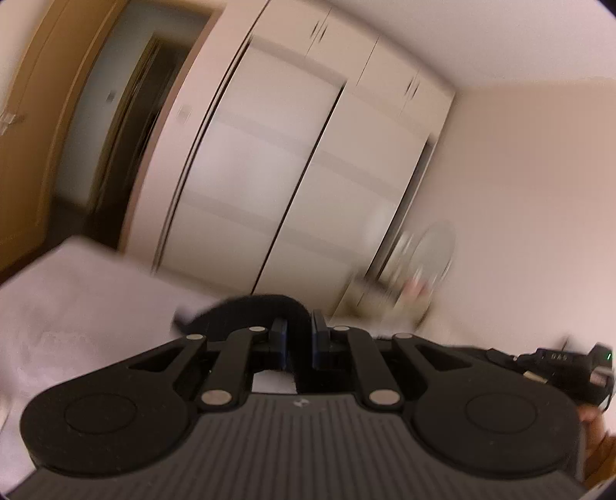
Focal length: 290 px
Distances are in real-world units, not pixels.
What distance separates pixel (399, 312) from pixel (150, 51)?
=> 3.41 m.
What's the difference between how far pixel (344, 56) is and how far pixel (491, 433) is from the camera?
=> 1.77 m.
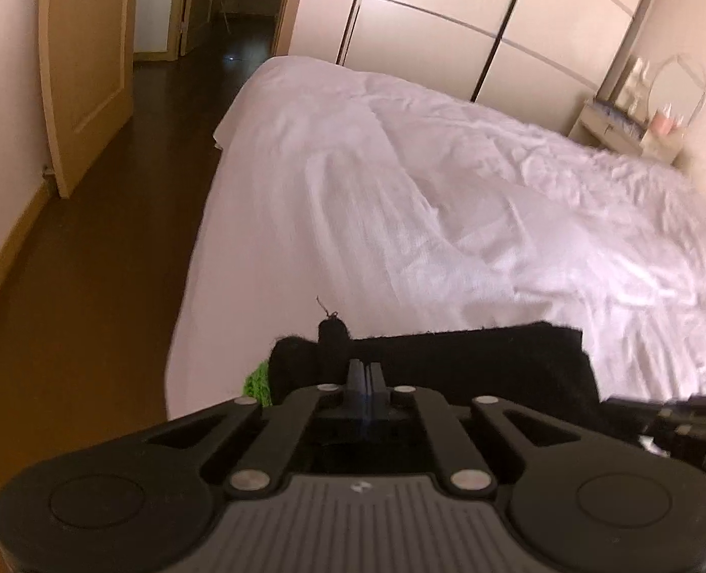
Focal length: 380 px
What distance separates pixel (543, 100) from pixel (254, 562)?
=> 2.52 m.
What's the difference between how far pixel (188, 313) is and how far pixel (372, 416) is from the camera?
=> 0.22 m.
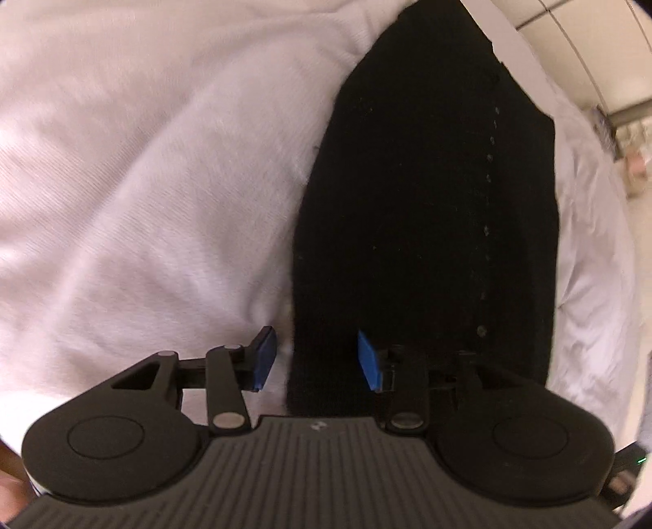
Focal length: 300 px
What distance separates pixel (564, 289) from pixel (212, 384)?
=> 0.62 m.
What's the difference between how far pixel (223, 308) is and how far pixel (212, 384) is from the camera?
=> 0.08 m.
